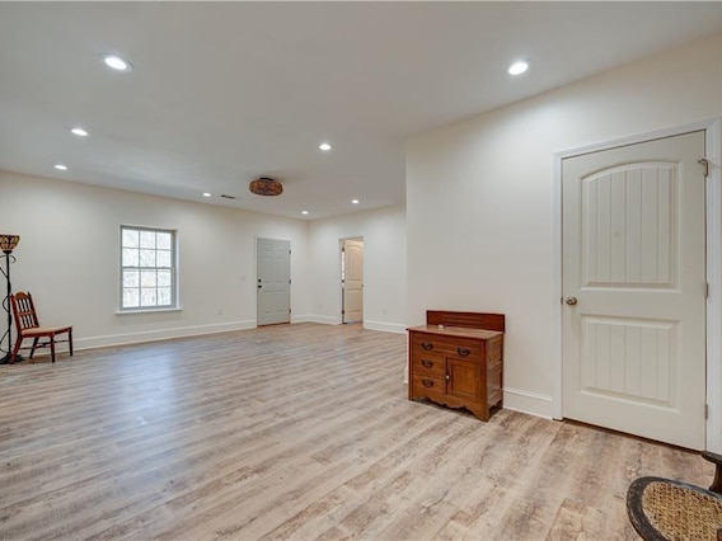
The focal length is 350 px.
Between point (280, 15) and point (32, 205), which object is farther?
point (32, 205)

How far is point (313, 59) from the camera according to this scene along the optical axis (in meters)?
2.34

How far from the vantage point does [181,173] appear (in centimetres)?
480

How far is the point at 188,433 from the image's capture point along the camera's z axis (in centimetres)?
245

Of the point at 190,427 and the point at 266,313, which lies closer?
the point at 190,427

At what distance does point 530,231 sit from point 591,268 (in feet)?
1.66

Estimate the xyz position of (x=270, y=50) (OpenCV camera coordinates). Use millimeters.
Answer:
(-593, -1423, 2235)

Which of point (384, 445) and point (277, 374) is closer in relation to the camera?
point (384, 445)

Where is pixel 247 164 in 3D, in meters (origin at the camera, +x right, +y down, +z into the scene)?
(-1.50, -1.38, 4.50)

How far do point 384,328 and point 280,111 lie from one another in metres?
5.12

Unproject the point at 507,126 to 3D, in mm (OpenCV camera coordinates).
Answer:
(1235, -1222, 3021)

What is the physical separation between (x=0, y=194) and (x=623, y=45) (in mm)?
7014

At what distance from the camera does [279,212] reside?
7760 millimetres

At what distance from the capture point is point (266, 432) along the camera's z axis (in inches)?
98.3

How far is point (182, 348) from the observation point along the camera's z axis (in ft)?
17.6

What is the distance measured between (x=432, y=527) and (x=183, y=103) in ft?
11.2

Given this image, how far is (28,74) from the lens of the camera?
2425mm

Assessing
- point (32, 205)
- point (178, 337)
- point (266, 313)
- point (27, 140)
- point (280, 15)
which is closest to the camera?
point (280, 15)

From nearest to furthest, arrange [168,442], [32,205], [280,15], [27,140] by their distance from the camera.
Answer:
1. [280,15]
2. [168,442]
3. [27,140]
4. [32,205]

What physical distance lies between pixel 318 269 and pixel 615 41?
7083 millimetres

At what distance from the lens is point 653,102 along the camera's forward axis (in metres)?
2.43

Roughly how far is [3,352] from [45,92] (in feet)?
12.9

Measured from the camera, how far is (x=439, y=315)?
3.40 m
